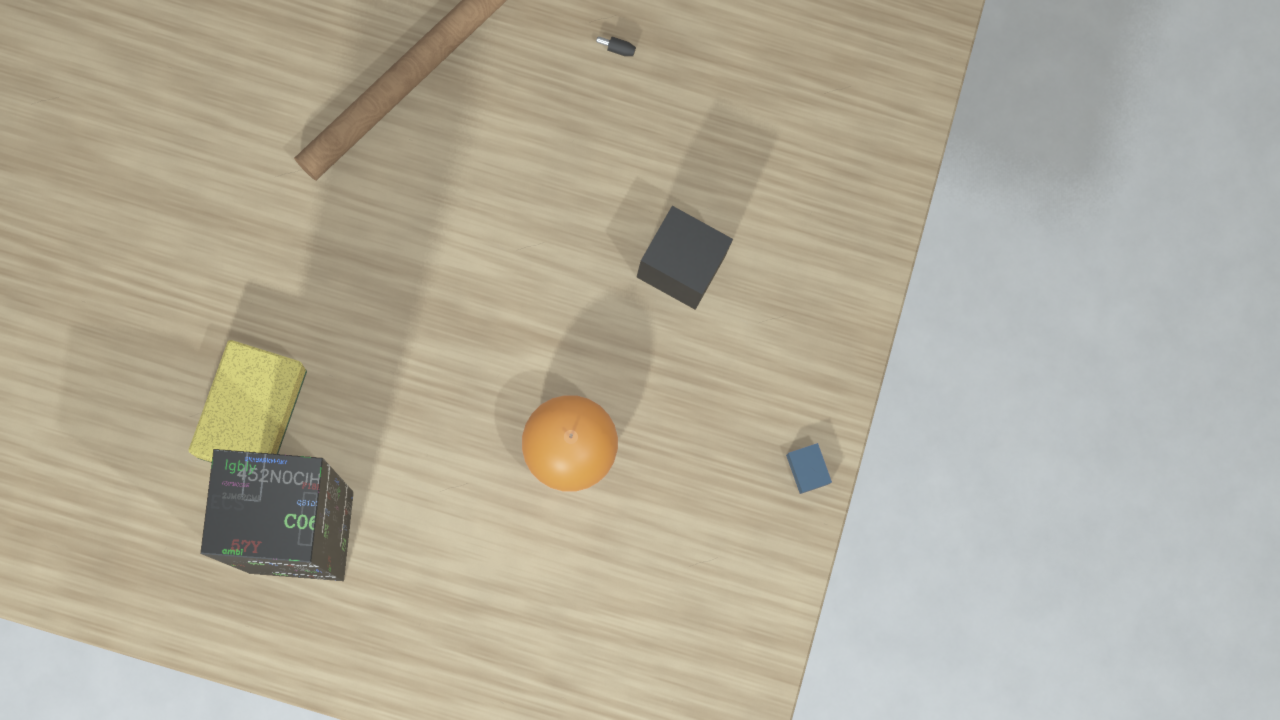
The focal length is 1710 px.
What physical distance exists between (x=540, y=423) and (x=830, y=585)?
0.85 metres

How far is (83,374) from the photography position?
52.16 inches

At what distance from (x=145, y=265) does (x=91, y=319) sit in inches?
2.31

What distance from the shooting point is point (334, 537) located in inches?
48.16

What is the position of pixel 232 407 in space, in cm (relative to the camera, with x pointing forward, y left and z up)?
(129.4, 30.8, -3.6)

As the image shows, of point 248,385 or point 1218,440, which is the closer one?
point 248,385

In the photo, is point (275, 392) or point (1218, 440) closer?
point (275, 392)

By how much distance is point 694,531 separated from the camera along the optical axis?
133.2cm

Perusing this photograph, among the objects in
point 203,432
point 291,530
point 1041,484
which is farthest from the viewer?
point 1041,484

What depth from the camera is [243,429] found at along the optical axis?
1292mm

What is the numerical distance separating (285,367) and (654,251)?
0.29 metres

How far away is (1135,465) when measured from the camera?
2.09 m

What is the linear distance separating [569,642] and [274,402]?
0.29m

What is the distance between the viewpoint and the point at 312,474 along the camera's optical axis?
1.12 metres

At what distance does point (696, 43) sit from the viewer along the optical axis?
140.7cm

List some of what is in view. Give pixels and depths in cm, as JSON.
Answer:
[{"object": "box", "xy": [277, 515], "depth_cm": 111.5}, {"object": "sponge", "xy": [248, 402], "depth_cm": 129.6}]

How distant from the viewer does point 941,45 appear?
4.659 feet

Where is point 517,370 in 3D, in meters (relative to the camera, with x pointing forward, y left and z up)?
(1.347, 0.096, -0.008)
